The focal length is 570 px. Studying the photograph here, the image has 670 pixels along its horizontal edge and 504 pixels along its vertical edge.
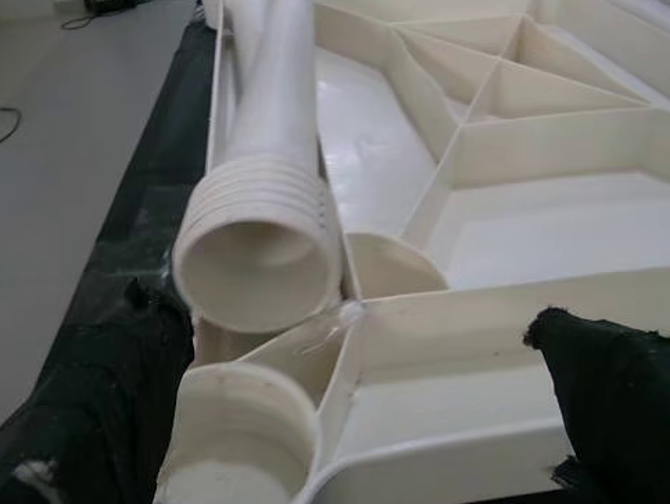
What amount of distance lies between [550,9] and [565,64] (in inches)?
5.49

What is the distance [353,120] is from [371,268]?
0.555ft

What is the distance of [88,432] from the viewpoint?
0.210 feet

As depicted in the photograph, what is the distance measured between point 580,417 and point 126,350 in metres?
0.068

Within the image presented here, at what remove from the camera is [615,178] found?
0.939 ft

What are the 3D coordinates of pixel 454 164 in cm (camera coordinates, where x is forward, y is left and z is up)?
(27.9, -5.9, 4.3)

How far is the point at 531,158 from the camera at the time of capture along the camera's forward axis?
0.931 ft

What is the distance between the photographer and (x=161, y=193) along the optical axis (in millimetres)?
292

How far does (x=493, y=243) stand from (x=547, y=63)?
7.93 inches

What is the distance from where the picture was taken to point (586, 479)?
85mm

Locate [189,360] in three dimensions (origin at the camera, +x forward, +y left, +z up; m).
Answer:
(0.105, 0.027, -0.020)

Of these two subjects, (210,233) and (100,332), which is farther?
(210,233)

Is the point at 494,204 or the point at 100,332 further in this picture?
the point at 494,204

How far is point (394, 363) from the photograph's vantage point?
18.8 centimetres

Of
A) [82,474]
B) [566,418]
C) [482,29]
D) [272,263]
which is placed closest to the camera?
[82,474]

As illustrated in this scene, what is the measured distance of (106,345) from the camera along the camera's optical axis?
78 millimetres

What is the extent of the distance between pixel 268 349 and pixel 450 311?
0.059 metres

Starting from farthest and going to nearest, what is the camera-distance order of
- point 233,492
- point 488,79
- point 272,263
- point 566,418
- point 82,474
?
point 488,79 → point 272,263 → point 233,492 → point 566,418 → point 82,474

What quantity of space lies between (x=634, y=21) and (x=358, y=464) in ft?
1.336

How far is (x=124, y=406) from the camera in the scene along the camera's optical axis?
0.238 ft

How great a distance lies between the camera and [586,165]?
0.946 ft

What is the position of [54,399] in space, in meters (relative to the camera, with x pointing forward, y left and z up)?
(0.067, 0.033, -0.017)

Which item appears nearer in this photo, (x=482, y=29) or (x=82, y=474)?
(x=82, y=474)
